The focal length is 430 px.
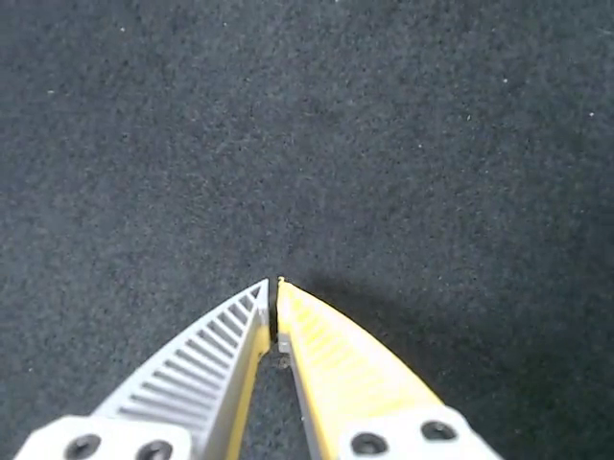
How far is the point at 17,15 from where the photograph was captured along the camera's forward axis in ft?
0.696

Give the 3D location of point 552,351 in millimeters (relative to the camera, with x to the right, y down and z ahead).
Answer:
(87, 45, 153)

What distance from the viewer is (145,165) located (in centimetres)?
19.2

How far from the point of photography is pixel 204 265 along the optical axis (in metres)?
0.181

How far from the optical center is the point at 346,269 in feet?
0.557

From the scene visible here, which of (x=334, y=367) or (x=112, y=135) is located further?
(x=112, y=135)

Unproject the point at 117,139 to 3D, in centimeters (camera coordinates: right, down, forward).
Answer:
(-8.5, -3.8, 19.7)

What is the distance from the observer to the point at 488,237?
0.532 ft

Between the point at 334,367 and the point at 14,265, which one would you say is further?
the point at 14,265

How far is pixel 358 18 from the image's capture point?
0.592 feet

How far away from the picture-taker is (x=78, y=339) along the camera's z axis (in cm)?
18.7

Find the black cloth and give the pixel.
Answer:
(384,144)

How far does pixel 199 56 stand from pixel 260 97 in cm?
3.6

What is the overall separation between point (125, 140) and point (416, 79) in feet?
0.424

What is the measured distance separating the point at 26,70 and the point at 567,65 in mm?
239

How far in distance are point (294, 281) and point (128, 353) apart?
7.7 cm

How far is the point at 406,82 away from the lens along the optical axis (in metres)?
0.175
